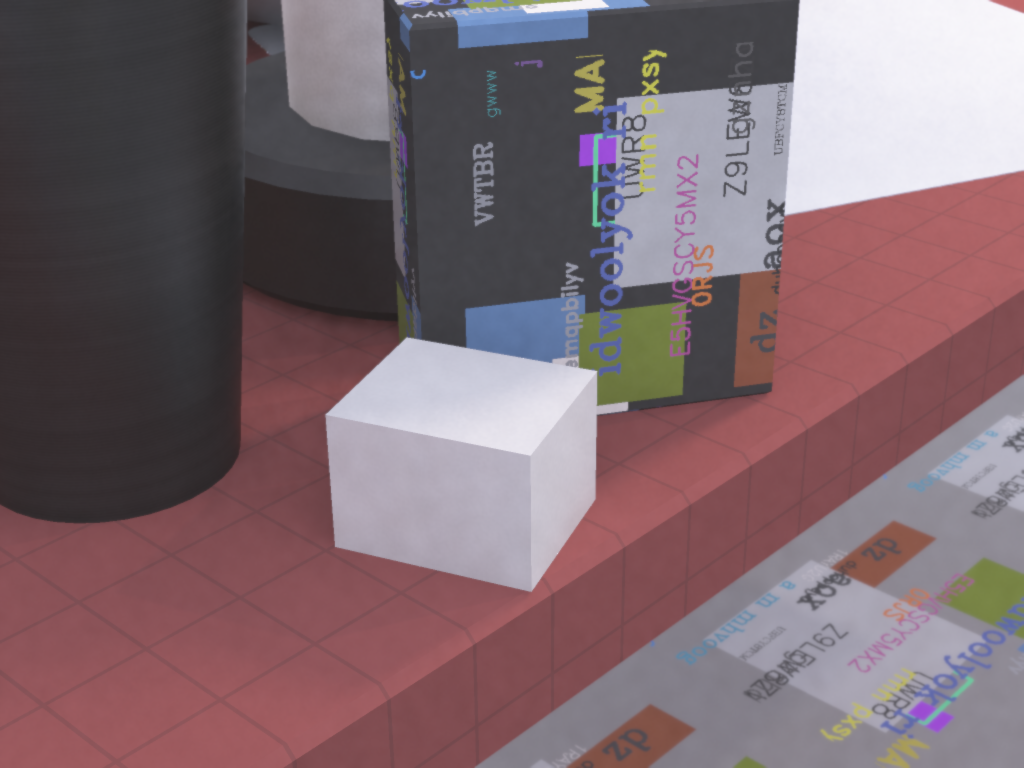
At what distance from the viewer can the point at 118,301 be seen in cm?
27.7

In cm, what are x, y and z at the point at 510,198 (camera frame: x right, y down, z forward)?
(0.0, -3.5, 30.6)

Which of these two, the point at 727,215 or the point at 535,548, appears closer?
the point at 535,548

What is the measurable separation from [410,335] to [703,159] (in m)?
0.067

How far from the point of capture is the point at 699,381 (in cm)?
33.5

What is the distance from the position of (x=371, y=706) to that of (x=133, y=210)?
0.090 meters

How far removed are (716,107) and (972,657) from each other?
4.170 ft

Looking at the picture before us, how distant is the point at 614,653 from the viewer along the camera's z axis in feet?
0.996

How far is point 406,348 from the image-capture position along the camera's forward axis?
0.301m

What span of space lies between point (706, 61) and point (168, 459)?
4.83 inches

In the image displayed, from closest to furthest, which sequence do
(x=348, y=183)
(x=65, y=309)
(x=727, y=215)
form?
(x=65, y=309) < (x=727, y=215) < (x=348, y=183)

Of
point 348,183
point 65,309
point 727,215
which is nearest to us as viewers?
point 65,309

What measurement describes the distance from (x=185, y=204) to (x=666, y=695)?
121.8 centimetres

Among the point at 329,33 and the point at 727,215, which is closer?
the point at 727,215

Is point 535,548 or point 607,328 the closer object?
point 535,548

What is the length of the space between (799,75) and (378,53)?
208 millimetres

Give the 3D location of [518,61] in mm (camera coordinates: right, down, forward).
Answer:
(1, -58, 294)

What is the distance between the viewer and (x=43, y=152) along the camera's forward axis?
25.9 centimetres

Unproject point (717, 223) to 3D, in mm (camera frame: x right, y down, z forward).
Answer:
(40, -31, 319)

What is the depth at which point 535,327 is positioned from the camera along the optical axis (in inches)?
12.57

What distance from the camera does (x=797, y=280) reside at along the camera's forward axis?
1.283 ft

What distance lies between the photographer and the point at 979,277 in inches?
15.41

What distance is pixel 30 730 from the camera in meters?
0.248
